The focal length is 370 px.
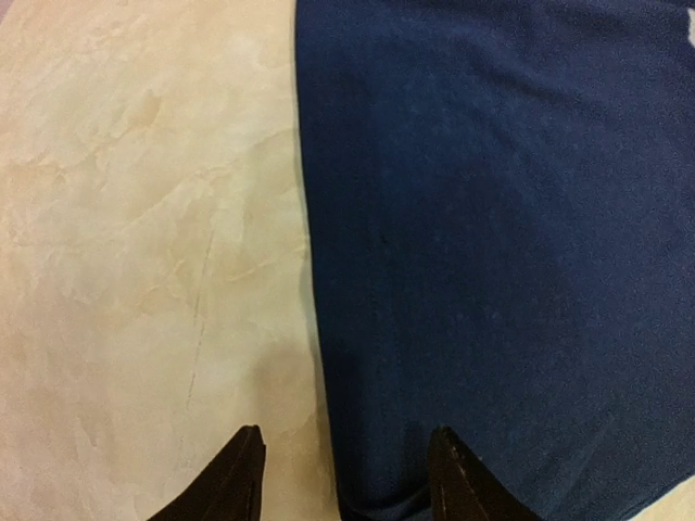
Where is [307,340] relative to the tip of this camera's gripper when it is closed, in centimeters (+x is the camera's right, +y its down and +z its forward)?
(-1.3, -2.4, 3.1)

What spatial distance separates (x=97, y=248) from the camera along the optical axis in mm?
129

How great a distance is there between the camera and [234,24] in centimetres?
14.6

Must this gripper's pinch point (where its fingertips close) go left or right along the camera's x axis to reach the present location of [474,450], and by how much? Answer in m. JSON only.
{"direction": "right", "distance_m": 0.046}

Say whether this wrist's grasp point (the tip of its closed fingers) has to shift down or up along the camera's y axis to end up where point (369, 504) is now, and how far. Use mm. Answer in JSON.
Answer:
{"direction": "down", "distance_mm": 38}

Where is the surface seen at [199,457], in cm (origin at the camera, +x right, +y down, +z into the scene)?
(-5.4, 7.5, 11.7)

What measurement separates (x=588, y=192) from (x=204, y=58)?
0.579 feet

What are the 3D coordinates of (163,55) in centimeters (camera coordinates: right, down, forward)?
(-8.6, -9.5, 14.4)

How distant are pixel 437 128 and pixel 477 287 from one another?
0.203 ft

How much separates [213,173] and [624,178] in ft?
0.58

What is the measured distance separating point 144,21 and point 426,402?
0.726 feet

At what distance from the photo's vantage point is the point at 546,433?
0.12m

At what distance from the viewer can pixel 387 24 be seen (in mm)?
143

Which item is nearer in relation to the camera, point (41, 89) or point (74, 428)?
point (74, 428)

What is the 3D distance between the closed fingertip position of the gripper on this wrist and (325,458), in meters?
0.03

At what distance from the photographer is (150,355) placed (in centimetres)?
12.3

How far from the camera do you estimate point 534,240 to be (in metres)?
0.13

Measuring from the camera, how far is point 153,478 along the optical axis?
115 millimetres

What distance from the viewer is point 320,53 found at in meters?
0.14

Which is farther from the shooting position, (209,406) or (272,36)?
(272,36)

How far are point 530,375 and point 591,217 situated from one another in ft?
0.22

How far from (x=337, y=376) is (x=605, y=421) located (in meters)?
0.11

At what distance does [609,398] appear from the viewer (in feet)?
0.38

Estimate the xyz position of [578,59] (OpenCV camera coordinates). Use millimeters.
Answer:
(115, -96, 139)
